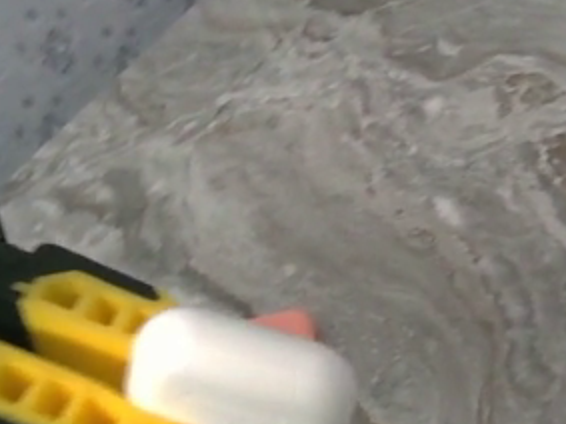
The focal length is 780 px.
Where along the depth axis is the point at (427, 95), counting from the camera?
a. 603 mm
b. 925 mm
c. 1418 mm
a.
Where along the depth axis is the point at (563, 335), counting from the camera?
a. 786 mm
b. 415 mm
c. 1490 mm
b.
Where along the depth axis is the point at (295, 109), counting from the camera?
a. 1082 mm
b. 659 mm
b.
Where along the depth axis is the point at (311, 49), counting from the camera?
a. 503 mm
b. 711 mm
b.
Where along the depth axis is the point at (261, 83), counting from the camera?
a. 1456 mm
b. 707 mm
b.
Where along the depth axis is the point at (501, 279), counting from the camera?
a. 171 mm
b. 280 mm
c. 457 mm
c.
